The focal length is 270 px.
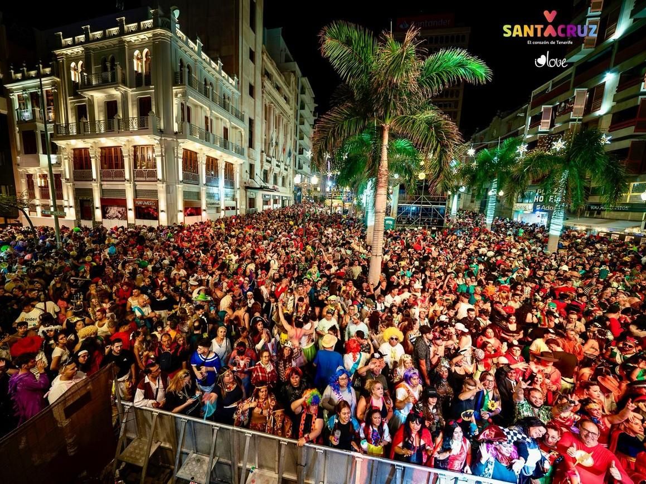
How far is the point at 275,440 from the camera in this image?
3.42 m

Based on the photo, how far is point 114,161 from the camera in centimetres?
2163

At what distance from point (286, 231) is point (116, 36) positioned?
64.2 ft

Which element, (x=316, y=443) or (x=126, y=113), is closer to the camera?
(x=316, y=443)

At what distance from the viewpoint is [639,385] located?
3886mm

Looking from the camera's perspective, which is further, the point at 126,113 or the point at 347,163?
the point at 126,113

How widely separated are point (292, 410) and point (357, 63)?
9.59m

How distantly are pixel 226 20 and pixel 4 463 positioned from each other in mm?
34968

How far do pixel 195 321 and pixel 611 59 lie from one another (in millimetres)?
39534

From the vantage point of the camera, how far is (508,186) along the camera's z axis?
755 inches

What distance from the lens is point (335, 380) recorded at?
3874mm

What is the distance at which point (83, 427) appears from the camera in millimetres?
3418

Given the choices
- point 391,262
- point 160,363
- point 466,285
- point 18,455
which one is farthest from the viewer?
point 391,262

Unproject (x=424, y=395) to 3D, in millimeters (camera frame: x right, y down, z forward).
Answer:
(1351, 2066, 3781)

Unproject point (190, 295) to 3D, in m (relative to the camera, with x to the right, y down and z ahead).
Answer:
(-3.64, 1.46, 7.35)

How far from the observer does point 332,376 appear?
422 centimetres

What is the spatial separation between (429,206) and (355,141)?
12380 millimetres

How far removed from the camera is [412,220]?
80.8 ft

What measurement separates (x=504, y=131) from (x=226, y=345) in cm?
5989

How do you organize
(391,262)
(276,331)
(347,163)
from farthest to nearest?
(347,163) > (391,262) > (276,331)

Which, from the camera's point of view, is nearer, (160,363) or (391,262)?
(160,363)

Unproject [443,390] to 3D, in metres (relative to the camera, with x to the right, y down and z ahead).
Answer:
(1.78, 2.20, 4.19)

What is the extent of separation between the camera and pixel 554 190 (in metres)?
14.7
